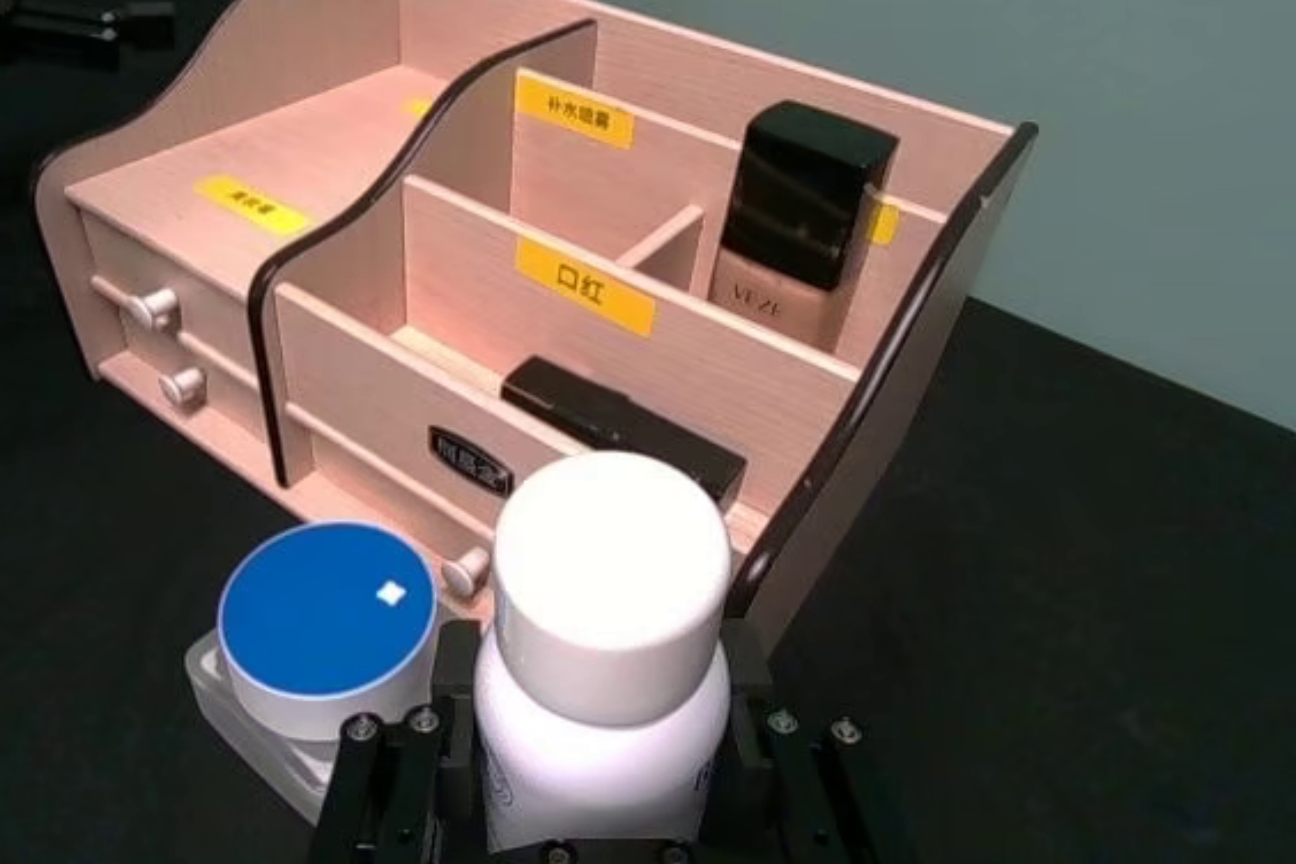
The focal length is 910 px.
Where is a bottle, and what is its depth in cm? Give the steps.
Location: (814, 164)
Edge pixels: (732, 200), (863, 241)
Size in pixels = √((863 - 732)² + (241 - 200)²) = 137 px
Physical size ≈ 3.9 cm
Distance = focal length · physical size / size in pixels = 910 · 3.9 / 137 = 25.9 cm
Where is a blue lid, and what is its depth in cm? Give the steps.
Location: (327, 610)
Edge pixels: (219, 608), (435, 608)
Size in pixels = 435 - 219 = 216 px
Physical size ≈ 5.3 cm
Distance = focal length · physical size / size in pixels = 910 · 5.3 / 216 = 22.3 cm
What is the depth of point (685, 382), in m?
0.264
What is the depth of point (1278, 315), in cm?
39.3
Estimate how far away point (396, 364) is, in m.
0.248
